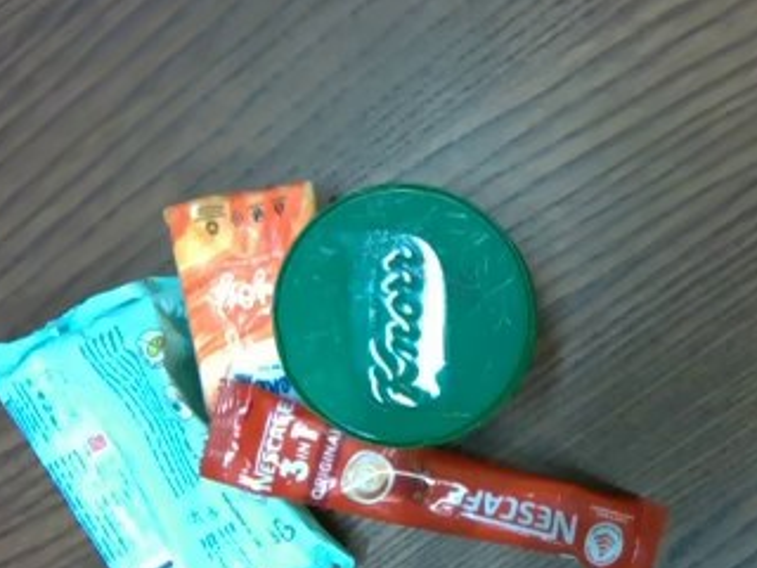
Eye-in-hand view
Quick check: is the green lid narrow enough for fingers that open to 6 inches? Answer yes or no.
yes
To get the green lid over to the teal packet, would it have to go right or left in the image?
left
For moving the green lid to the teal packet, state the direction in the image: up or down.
down
